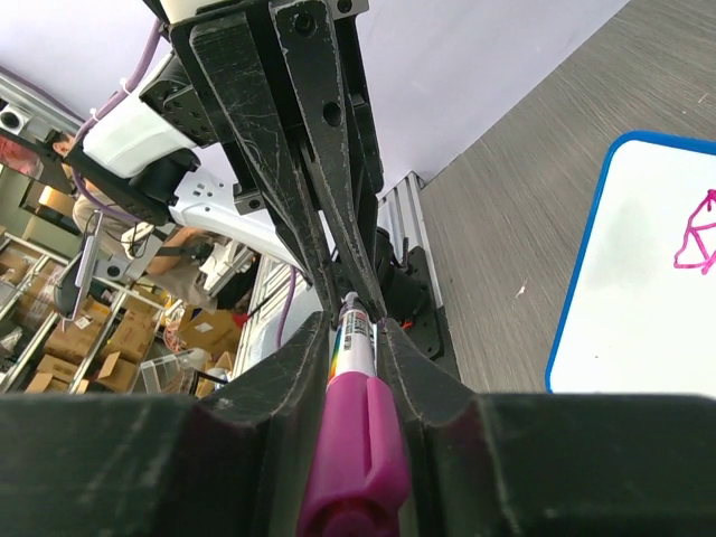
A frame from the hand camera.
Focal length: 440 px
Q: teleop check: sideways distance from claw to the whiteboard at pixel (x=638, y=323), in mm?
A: right 169mm
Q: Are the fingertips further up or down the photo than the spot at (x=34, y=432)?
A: up
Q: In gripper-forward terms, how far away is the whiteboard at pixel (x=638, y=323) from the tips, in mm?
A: 60mm
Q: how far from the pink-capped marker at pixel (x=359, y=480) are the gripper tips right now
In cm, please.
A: 8.0cm
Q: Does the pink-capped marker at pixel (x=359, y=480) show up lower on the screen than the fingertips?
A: yes
